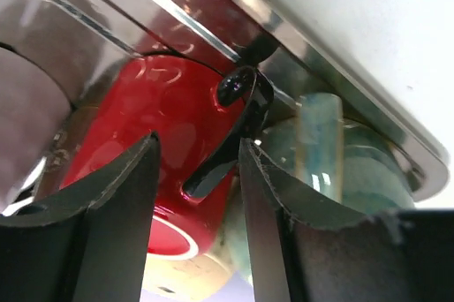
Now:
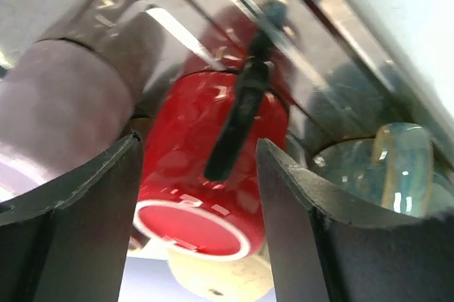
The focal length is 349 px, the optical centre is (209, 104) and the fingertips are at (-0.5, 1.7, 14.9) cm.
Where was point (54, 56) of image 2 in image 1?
out of view
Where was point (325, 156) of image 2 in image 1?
[263, 139]
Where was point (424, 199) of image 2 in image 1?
[337, 174]
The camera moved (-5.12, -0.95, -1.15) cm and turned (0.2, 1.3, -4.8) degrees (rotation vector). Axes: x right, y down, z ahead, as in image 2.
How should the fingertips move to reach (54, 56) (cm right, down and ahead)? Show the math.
In image 1: out of view, so can't triangulate
Depth ≈ 22.8 cm
Right of the camera = (x - centre x) · depth / focal length = (54 - 209) · 22.8 / 349 = -10.1 cm
Down from the camera = (y - centre y) · depth / focal length = (56 - 104) · 22.8 / 349 = -3.1 cm
From the fingertips = (right, down, depth) - fingertips = (-10.1, -3.1, 22.8) - (-0.5, 1.7, 14.9) = (-9.6, -4.8, 7.9) cm
Would closing now pinch that exact spot? no
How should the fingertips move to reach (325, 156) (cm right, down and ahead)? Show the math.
In image 1: (263, 139)
Lens distortion: small
With the camera's turn undone = (263, 139) rotated by (-0.2, -1.3, 4.8) degrees = (252, 144)
Shift in x = 252 - 325 = -73 px
Pixels from centre = 252 - 209 = 43 px
Depth = (focal length · move right - pixels from centre · move ahead) / shift = (349 · (-5.12) - 43 · (-1.15)) / (-73) = (-1786.88 - (-49.45)) / (-73) = -1737.43 / (-73) = 23.8 cm
Right of the camera = (x - centre x) · depth / focal length = (325 - 209) · 23.8 / 349 = 7.9 cm
Down from the camera = (y - centre y) · depth / focal length = (156 - 104) · 23.8 / 349 = 3.5 cm
From the fingertips = (right, down, depth) - fingertips = (7.9, 3.5, 23.8) - (-0.5, 1.7, 14.9) = (8.4, 1.8, 8.9) cm
Would closing now pinch that exact spot? no
